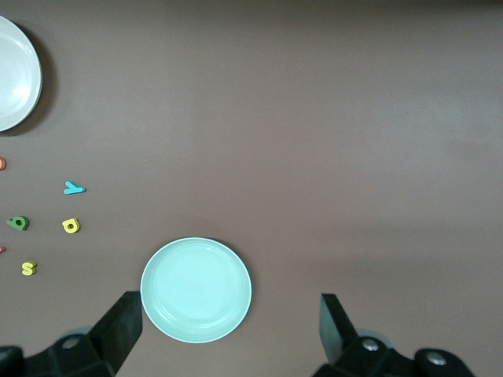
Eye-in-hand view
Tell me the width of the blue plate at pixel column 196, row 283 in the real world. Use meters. 0.197 meters.
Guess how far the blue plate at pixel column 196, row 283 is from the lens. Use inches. 22.0 inches.
